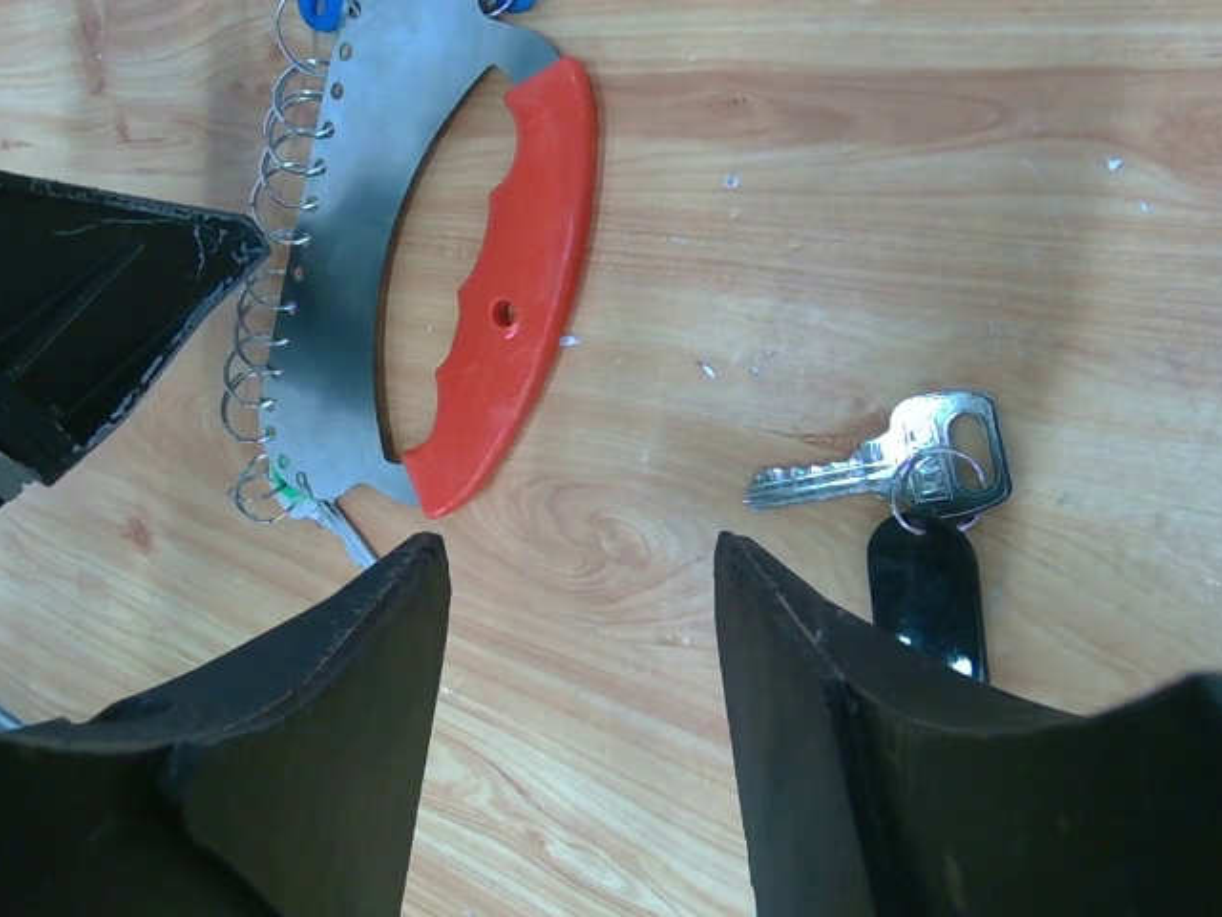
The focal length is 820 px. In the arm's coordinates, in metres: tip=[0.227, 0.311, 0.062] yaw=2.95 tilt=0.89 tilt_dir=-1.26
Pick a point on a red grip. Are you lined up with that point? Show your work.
Red grip: pixel (520, 291)
Where the gripper would land if lowered straight down: (665, 506)
Offset right in the image ≈ -0.034 m
Offset up in the image ≈ 0.050 m
Image right, in the arm's axes = (cos(yaw), sin(yaw)) = (cos(2.95), sin(2.95)) = (-0.982, 0.190)
Image up, in the arm's axes = (-sin(yaw), cos(yaw)) = (-0.190, -0.982)
Move = offset right × image right + offset up × image up = -0.034 × (-0.982, 0.190) + 0.050 × (-0.190, -0.982) = (0.024, -0.056) m
Goal = tip + move = (0.227, 0.311) + (0.024, -0.056) = (0.251, 0.255) m
Length of the move = √(0.024² + (-0.056)²) = 0.061 m
Lined up (within 0.02 m)? 0.061 ≥ 0.02, so no
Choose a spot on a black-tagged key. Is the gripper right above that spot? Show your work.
Black-tagged key: pixel (919, 564)
Where the gripper would land if lowered straight down: (665, 506)
Offset right in the image ≈ 0.057 m
Offset up in the image ≈ -0.005 m
Image right, in the arm's axes = (cos(yaw), sin(yaw)) = (cos(2.95), sin(2.95)) = (-0.982, 0.190)
Image up, in the arm's axes = (-sin(yaw), cos(yaw)) = (-0.190, -0.982)
Move = offset right × image right + offset up × image up = 0.057 × (-0.982, 0.190) + (-0.005) × (-0.190, -0.982) = (-0.055, 0.016) m
Goal = tip + move = (0.227, 0.311) + (-0.055, 0.016) = (0.172, 0.327) m
Length of the move = √((-0.055)² + 0.016²) = 0.057 m
Lined up (within 0.02 m)? 0.057 ≥ 0.02, so no
